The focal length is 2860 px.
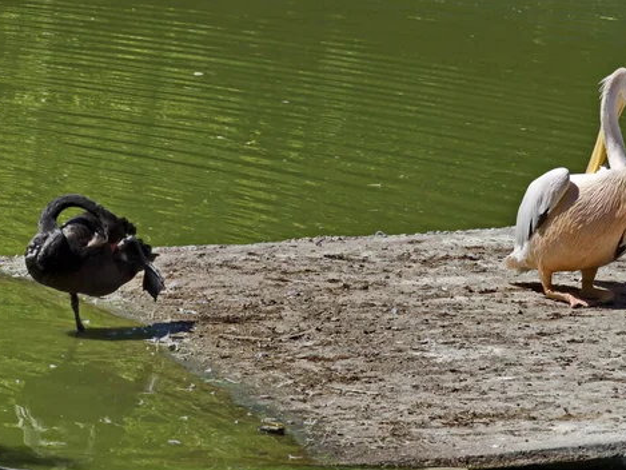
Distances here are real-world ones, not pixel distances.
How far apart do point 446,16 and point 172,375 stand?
102 ft

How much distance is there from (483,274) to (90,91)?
1371cm

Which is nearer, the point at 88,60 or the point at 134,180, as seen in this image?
the point at 134,180

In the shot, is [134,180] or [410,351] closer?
[410,351]

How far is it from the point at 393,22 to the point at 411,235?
22.5 m

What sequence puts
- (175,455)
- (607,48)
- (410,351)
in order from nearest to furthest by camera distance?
(175,455) < (410,351) < (607,48)

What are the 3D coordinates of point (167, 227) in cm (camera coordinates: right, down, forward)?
(-128, -6, 2514)

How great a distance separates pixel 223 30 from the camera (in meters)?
43.0

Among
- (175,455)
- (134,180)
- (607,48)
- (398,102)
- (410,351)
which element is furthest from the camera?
(607,48)

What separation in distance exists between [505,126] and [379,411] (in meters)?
18.5

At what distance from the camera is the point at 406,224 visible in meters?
26.4

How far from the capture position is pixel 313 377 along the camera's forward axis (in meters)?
17.1

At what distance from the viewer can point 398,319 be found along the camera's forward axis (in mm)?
19197

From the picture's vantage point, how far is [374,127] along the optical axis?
3309cm

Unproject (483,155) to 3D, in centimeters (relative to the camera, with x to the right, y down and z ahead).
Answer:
(188, -88, 3147)

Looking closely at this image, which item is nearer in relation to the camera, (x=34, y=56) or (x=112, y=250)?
(x=112, y=250)

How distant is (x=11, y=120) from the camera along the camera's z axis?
31427 mm

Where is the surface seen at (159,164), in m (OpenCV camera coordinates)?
(-1.56, -0.71, 28.97)

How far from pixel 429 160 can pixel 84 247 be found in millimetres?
12513

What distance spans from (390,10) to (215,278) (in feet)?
90.5

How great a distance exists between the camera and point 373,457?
48.7 feet

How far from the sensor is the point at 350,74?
38.5 meters

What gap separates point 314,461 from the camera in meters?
14.9
